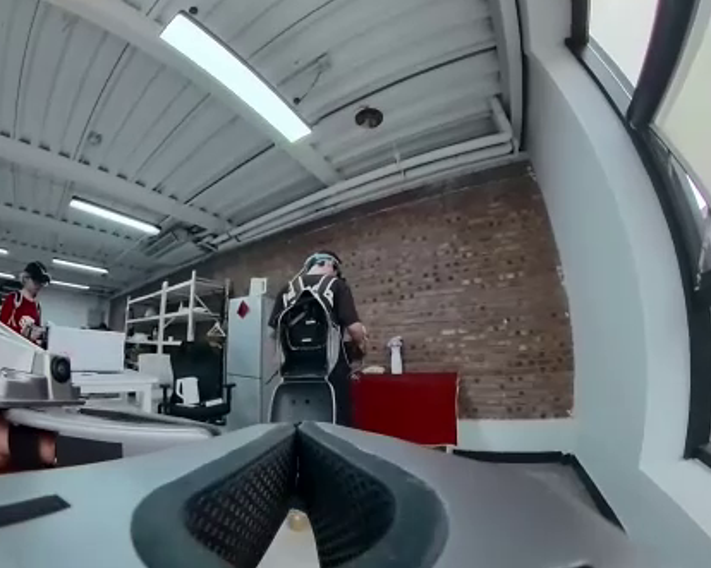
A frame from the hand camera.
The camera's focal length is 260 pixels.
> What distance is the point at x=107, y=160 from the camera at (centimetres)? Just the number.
183.4
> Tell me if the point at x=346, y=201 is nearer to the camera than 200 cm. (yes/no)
No.
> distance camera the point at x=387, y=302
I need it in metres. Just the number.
2.620
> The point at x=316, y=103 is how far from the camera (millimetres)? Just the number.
1963
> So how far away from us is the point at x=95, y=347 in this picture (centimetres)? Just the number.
101.7
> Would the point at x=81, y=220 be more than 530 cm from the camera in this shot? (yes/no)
No.
